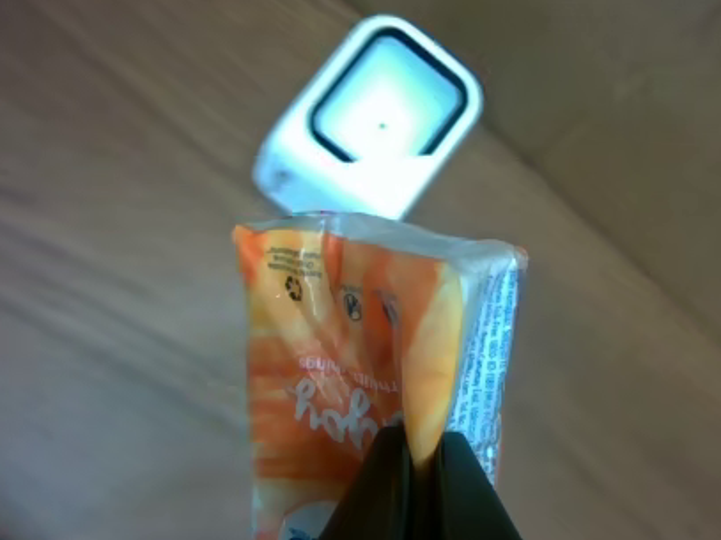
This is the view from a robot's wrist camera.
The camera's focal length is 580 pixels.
Of the surface at <41, 190> and the surface at <638, 307>, which is a longer way from the camera? Tell me briefly.
Answer:
The surface at <638, 307> is further.
Of the surface at <54, 62> and the surface at <682, 362>, which is a longer way from the camera? Tell me briefly.
Answer:
The surface at <682, 362> is further.
From the camera, how far is the surface at <507, 406>? No need to be exact. Tell me briefly.
Answer:
The camera is 385mm from the surface at <507, 406>.
